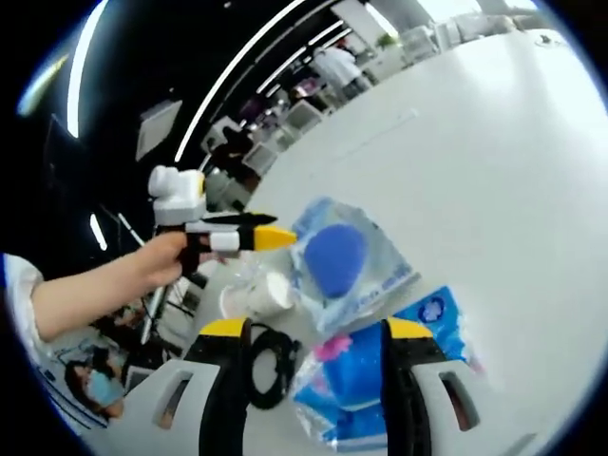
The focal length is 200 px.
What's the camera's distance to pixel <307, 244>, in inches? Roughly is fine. It's 11 in away.
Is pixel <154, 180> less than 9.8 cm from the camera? no
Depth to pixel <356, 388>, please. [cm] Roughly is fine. It's 11 cm away.
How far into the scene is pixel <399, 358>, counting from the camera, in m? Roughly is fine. Somewhere near 0.06 m.
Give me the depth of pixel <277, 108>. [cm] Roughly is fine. Maybe 300 cm.
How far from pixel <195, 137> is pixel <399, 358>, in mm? approx 5694 mm
